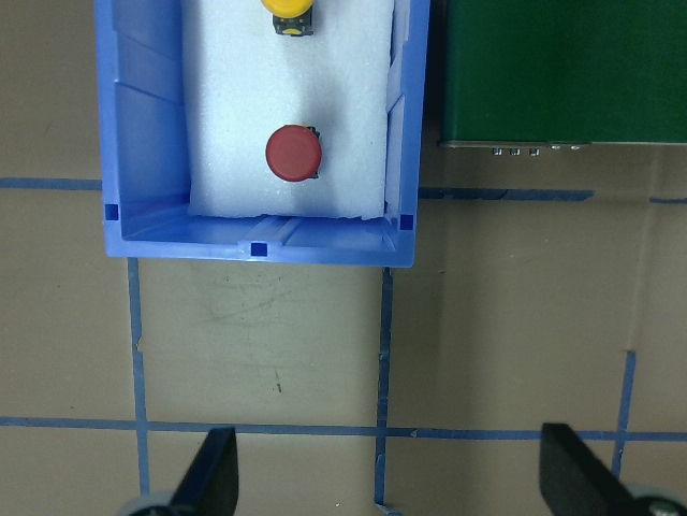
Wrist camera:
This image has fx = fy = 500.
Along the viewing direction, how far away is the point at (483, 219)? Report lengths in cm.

46

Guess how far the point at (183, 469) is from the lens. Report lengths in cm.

51

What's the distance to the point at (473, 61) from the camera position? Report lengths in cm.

36

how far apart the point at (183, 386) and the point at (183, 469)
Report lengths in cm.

9

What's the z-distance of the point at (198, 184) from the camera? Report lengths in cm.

42

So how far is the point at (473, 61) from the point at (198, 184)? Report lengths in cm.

24

